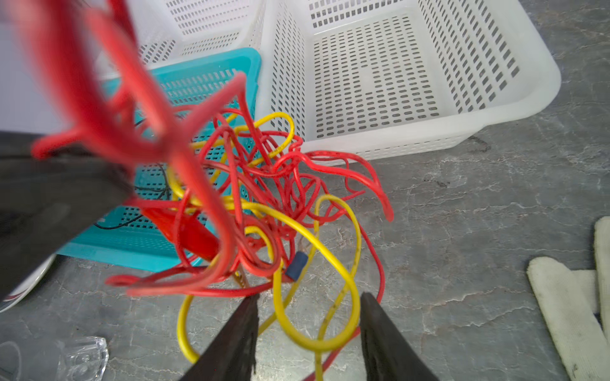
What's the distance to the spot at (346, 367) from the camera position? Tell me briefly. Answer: The spot at (346, 367) sits about 21.7 cm away.
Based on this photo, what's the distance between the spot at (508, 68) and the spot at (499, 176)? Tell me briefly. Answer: Roughly 10.9 cm in a straight line.
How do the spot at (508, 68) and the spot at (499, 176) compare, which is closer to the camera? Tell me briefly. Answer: It's the spot at (508, 68).
